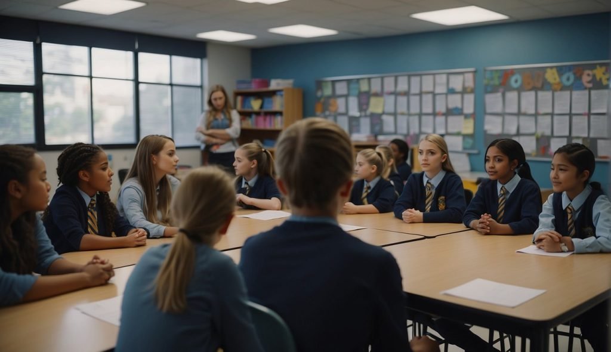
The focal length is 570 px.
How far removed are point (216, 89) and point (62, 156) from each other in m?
4.58

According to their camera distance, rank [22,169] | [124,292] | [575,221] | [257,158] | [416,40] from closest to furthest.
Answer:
[124,292] → [22,169] → [575,221] → [257,158] → [416,40]

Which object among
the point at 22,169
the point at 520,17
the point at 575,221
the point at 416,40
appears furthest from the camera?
the point at 416,40

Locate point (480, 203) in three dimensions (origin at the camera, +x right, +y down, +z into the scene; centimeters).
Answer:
(97, 15, 315)

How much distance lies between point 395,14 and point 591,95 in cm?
222

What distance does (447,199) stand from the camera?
3469 millimetres

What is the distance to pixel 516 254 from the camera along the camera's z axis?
237 centimetres

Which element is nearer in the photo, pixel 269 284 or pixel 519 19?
pixel 269 284

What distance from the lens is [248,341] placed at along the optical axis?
1.26 meters

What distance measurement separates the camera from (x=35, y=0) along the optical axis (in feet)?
18.4

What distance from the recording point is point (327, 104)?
8.29m

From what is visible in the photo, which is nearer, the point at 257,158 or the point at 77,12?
the point at 257,158

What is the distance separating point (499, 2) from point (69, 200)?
4507mm

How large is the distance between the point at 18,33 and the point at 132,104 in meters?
1.71

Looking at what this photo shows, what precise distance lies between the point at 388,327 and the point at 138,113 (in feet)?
23.3

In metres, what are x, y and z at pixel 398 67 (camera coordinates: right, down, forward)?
(1.23, -1.43, 7.48)

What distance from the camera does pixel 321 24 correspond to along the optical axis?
6789 mm

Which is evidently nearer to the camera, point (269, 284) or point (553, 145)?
point (269, 284)

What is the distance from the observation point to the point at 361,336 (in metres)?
1.32

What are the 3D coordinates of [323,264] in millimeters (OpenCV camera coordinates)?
(40, 199, 1282)

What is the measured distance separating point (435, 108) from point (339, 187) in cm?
608

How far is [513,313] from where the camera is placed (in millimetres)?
1551

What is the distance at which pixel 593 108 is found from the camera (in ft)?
19.5
